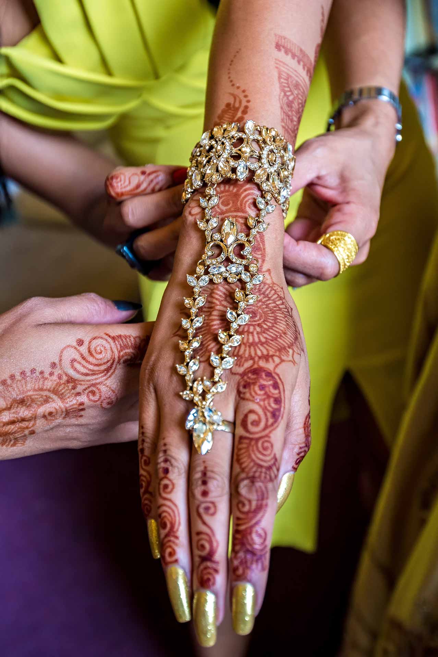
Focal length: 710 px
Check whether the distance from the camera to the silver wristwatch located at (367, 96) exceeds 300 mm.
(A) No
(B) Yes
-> B
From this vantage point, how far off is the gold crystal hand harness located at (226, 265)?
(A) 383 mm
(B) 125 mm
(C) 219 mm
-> A
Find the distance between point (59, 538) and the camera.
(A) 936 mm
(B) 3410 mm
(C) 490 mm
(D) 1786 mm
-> C
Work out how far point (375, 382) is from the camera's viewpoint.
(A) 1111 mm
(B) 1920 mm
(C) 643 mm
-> C
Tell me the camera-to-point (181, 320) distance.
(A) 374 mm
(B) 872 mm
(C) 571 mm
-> A
